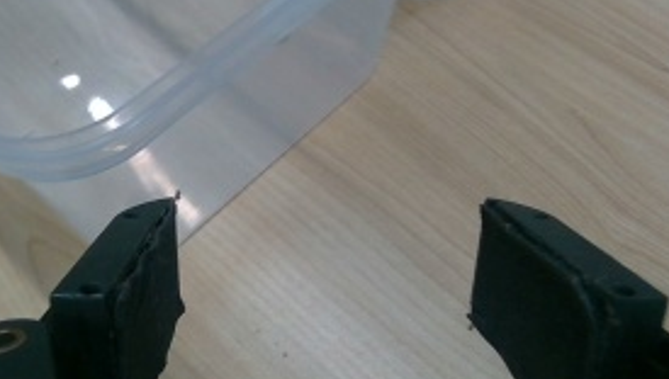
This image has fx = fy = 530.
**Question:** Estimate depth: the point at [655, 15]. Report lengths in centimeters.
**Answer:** The point at [655, 15] sits about 30.8 cm away.

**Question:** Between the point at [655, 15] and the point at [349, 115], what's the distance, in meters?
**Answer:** It comes to 0.184 m.

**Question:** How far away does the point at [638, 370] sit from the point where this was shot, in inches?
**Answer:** The depth is 2.9 in.

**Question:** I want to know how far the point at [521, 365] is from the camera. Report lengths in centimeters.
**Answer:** About 8.8 cm.

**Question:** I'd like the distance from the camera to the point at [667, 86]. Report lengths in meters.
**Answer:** Its depth is about 0.286 m.

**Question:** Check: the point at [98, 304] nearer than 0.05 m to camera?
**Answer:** Nope.

